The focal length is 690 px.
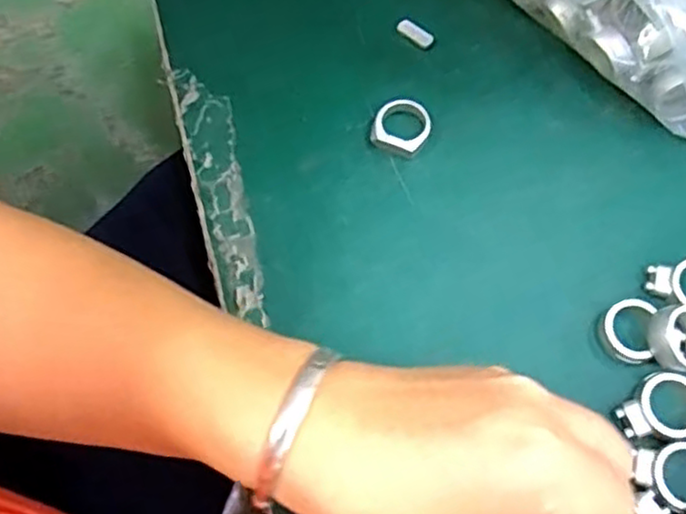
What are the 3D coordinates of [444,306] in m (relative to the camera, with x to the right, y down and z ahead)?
(0.044, 0.021, 0.292)

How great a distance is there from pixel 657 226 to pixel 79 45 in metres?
1.273

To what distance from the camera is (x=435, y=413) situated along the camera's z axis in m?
0.203

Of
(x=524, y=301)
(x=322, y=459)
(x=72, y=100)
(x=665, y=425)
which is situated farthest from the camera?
(x=72, y=100)

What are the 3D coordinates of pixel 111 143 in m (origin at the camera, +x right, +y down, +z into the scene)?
(-0.421, -0.208, 1.274)

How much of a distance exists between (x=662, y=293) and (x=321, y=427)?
0.548 feet

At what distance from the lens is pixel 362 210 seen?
12.25 inches

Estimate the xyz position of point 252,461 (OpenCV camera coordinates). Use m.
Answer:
(-0.028, 0.063, 0.214)

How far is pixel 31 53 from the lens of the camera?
1363 millimetres

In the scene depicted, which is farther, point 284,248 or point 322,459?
point 284,248

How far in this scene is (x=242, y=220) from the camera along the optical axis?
1.017 ft

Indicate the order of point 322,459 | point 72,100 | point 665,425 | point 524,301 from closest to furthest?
1. point 322,459
2. point 665,425
3. point 524,301
4. point 72,100

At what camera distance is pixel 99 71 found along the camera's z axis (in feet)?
4.141

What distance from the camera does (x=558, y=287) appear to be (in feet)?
0.957

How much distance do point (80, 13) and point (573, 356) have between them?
1361mm

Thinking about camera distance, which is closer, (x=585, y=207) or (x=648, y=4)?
(x=648, y=4)

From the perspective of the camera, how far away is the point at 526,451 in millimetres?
191

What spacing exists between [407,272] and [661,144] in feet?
0.449

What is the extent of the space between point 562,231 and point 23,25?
138.5 cm

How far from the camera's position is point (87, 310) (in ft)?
0.791

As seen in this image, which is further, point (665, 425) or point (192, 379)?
point (665, 425)

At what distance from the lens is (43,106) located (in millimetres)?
1256

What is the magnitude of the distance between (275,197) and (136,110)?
1015mm
